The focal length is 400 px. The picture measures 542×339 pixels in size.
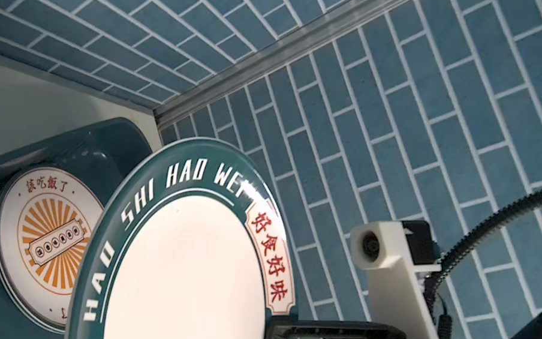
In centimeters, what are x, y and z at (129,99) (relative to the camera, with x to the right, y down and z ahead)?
(-26.7, -12.1, 72.9)

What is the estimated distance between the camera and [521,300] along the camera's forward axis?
668mm

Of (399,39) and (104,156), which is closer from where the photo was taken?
(104,156)

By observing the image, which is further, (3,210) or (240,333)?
(3,210)

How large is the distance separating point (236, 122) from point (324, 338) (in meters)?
0.564

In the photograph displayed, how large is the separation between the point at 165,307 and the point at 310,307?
0.587m

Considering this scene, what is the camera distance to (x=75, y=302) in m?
0.136

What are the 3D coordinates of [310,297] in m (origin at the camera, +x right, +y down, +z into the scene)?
(0.062, 0.216, 0.743)

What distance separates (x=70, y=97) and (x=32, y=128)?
0.105 metres

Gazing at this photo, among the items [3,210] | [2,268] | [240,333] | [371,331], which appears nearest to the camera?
[240,333]

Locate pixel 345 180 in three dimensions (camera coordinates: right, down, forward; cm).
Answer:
(11.4, 2.3, 74.3)

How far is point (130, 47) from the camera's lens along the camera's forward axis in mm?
577

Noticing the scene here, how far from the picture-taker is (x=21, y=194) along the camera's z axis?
1.214 ft

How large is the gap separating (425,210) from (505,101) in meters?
0.174

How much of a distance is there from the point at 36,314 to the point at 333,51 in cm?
61.7

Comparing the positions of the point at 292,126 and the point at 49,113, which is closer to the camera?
the point at 49,113

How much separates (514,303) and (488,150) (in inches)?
8.08

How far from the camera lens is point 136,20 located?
524 millimetres

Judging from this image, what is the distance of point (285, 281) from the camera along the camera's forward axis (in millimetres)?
272

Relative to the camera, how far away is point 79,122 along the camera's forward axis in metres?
0.537

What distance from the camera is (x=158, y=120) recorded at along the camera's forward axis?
2.681 feet

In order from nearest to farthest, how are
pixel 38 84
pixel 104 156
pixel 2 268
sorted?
pixel 2 268 < pixel 38 84 < pixel 104 156

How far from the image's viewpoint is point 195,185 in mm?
205
